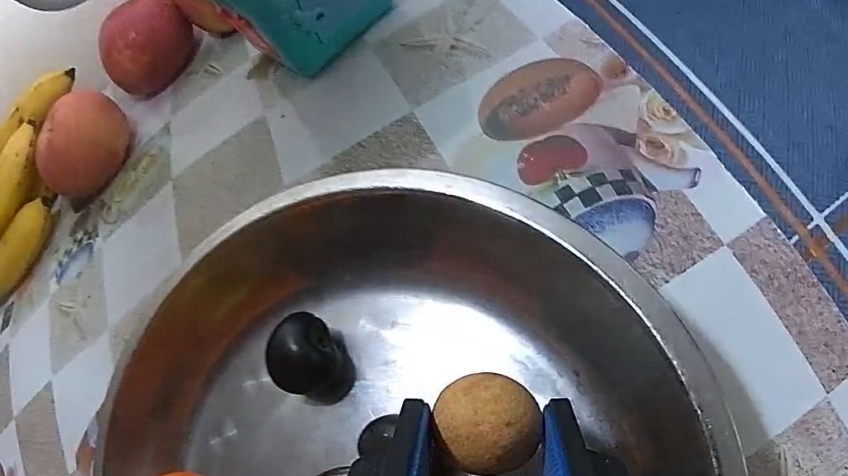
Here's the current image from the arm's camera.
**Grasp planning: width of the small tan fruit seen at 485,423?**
about 2.5 cm

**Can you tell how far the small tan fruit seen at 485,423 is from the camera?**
about 11.1 cm

